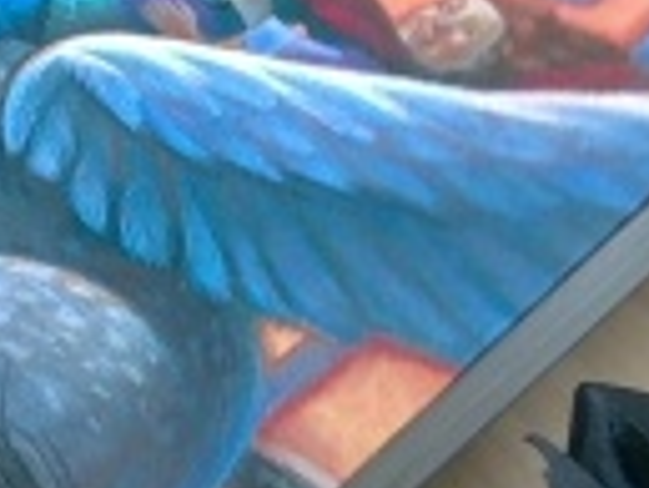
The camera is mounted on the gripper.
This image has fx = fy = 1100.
Prompt: please estimate depth for the spot at <611, 218>
No need to be exact.
Response: Approx. 12 cm.

Prompt: Work out how far the spot at <334, 304> is from the camera's viewpoint. No need to be exact.
Response: Approx. 12 cm.

Prompt: Report the depth value at the spot at <540, 354>. No need to be exact.
Response: Approx. 13 cm.

Prompt: Say whether the spot at <349, 93> sits closer to the lens than the spot at <108, 450> does. Return a boolean.
Response: False

Prompt: Check whether the distance from the camera to the spot at <42, 52> is below 7 cm. Return a boolean.
Response: False

Prompt: Is the spot at <379, 52> more distant from the camera than 8 cm? Return a boolean.
Response: True

